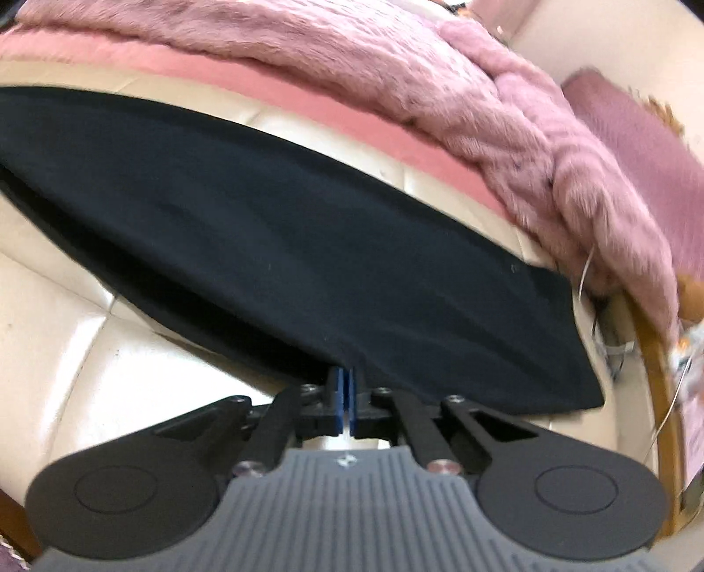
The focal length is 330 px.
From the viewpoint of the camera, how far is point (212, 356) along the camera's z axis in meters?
0.173

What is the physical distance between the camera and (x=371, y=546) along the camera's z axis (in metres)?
0.040

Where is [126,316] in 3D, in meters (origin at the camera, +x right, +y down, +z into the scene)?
(-0.141, 0.011, 0.168)

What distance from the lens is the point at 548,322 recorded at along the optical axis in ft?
1.028

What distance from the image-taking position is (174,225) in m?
0.190

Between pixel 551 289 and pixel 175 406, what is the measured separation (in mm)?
393

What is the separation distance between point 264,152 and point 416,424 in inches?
10.97

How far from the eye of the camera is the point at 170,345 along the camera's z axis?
17.2 cm

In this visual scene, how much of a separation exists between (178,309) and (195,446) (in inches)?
5.06

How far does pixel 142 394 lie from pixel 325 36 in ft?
1.625

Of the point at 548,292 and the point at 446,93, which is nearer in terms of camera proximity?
the point at 548,292

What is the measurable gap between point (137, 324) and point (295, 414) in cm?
14.5

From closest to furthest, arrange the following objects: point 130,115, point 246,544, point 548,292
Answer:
point 246,544, point 130,115, point 548,292

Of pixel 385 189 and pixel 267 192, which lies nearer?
pixel 267 192

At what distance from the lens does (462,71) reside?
0.778 m

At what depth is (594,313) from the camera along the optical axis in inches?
15.47

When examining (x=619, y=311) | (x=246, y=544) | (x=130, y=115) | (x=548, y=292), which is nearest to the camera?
(x=246, y=544)

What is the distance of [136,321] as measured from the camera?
0.558ft

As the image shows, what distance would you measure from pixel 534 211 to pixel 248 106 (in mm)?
422

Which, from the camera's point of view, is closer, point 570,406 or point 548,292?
point 570,406

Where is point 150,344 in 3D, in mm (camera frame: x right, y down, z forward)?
(-121, 28, 168)

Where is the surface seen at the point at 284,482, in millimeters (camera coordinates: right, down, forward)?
(-13, 35, 54)

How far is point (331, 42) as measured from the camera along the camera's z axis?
0.366m
